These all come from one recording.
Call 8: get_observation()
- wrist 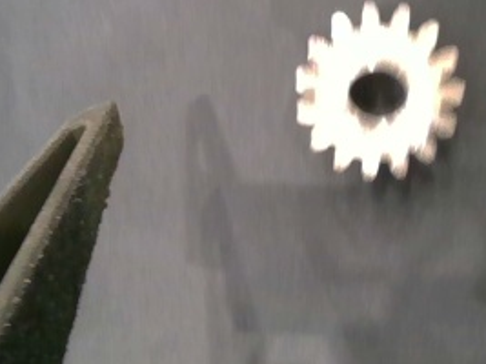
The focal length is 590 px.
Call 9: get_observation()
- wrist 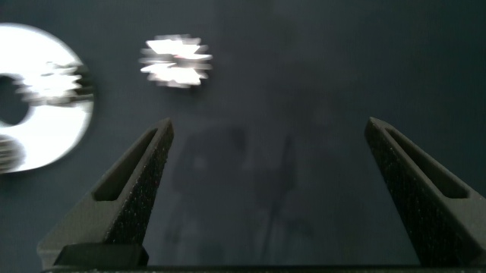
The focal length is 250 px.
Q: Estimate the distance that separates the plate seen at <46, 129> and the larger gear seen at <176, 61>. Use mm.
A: 141 millimetres
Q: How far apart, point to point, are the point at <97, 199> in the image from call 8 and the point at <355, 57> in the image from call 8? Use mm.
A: 77 millimetres
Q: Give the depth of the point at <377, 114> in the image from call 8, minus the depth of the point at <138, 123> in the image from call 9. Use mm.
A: -89 millimetres
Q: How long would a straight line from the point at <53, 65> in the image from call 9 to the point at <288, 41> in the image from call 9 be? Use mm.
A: 233 millimetres
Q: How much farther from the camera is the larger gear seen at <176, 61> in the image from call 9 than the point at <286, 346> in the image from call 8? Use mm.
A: 36 millimetres
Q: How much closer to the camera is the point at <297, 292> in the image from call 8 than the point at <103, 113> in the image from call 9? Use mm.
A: 56 millimetres
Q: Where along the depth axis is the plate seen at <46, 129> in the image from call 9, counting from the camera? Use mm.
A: 233 millimetres
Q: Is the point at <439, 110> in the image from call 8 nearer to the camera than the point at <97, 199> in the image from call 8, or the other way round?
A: the point at <97, 199> in the image from call 8
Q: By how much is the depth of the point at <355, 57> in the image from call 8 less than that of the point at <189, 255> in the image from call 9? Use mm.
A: 110 millimetres
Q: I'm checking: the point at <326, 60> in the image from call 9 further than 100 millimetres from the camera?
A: yes
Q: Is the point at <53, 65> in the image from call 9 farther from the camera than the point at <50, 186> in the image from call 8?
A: yes
